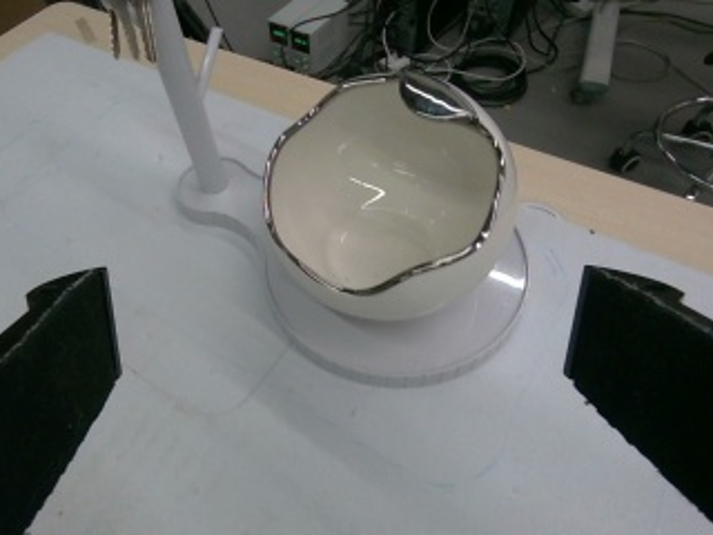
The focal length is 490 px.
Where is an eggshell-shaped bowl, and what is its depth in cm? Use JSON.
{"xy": [388, 181], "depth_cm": 30.5}
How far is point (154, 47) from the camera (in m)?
0.271
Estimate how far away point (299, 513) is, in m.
0.245
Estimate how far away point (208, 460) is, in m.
0.263
